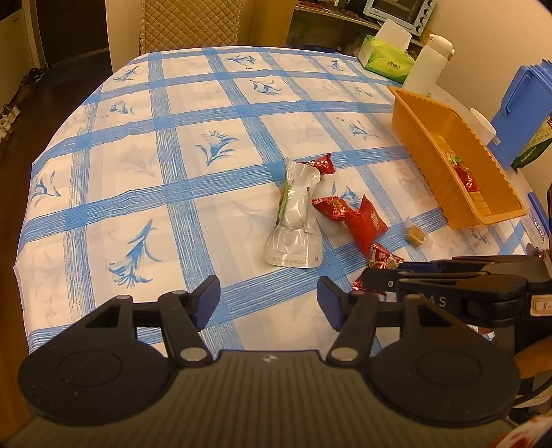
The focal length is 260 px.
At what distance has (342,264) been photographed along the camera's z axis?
0.773 ft

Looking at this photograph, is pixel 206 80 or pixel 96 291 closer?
pixel 96 291

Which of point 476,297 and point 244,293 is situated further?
point 244,293

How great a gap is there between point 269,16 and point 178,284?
116.0cm

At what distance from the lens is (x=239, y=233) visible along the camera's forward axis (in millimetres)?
234

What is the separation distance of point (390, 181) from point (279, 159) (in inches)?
6.00

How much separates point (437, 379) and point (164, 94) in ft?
1.364

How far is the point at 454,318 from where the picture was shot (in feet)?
0.215

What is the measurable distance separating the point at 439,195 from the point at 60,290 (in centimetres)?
46.3

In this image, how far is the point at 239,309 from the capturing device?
19.7cm

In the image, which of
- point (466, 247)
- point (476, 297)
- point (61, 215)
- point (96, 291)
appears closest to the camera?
point (476, 297)

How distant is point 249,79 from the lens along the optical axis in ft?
1.290

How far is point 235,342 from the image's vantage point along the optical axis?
0.596 ft

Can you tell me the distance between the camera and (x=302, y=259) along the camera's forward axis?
0.221m

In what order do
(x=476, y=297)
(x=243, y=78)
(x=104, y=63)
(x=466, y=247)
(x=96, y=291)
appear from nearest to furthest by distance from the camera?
1. (x=476, y=297)
2. (x=96, y=291)
3. (x=466, y=247)
4. (x=243, y=78)
5. (x=104, y=63)

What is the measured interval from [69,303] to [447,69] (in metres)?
1.650

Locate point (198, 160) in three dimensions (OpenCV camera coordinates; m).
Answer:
(-0.079, -0.065, 0.272)

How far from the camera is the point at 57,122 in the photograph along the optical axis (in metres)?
1.247

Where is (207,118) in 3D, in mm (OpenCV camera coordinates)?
(-82, -131, 314)

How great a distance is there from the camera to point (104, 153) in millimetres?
254

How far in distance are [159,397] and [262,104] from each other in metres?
0.372

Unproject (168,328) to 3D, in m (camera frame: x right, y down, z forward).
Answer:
(-0.032, 0.034, 0.070)

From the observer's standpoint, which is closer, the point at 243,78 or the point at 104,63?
the point at 243,78
